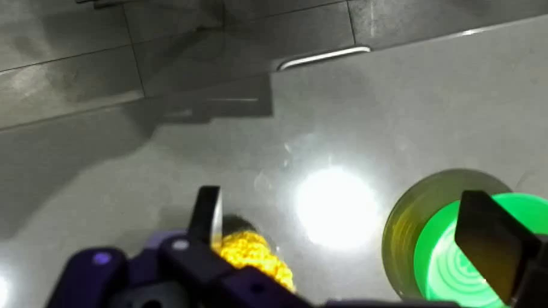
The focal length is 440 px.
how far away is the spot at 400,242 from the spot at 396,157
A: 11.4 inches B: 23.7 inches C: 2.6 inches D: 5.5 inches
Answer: C
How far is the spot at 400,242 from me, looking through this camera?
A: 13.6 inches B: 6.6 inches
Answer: A
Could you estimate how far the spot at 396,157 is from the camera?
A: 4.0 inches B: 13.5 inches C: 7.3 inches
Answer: B
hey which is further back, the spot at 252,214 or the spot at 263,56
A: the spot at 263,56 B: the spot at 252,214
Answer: A
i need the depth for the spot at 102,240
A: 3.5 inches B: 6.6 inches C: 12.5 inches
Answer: C
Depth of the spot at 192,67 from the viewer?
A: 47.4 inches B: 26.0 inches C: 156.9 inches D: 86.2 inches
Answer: A
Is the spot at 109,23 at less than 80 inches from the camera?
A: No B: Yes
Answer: B
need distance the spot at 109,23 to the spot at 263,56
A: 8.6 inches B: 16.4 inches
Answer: B
